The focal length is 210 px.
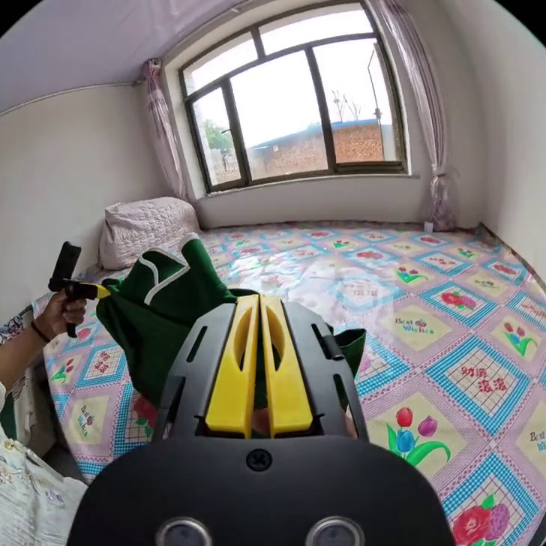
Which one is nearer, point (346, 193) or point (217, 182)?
point (346, 193)

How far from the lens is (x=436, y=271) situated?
0.97 metres

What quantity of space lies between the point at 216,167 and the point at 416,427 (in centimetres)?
322.2

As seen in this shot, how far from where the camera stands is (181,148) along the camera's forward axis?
2533 mm

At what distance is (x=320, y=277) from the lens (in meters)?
1.11

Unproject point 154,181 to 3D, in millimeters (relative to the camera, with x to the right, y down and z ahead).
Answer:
(-1804, -1475, 2843)

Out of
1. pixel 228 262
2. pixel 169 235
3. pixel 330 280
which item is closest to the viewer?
pixel 330 280

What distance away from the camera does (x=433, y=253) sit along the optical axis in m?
1.17

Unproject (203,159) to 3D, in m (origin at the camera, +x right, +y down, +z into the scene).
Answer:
(-0.967, -1.645, 2.720)

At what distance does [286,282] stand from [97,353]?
108.1cm

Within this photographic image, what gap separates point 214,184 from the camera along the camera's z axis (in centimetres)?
282.5

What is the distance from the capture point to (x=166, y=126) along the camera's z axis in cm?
235.1

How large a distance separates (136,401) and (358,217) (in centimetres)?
220.4

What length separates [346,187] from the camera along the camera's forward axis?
1912 millimetres

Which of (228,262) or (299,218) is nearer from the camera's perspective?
(228,262)

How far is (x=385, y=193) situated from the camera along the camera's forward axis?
1.77 meters

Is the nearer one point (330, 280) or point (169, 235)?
point (330, 280)

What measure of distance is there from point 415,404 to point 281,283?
0.84 meters

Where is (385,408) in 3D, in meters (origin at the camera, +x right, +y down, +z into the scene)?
(0.297, 0.337, 0.425)

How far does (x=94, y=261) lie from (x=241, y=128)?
255.6 centimetres

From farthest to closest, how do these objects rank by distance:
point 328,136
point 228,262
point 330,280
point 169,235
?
point 169,235
point 328,136
point 228,262
point 330,280

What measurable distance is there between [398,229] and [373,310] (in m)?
1.26

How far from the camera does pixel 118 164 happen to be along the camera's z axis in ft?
7.62
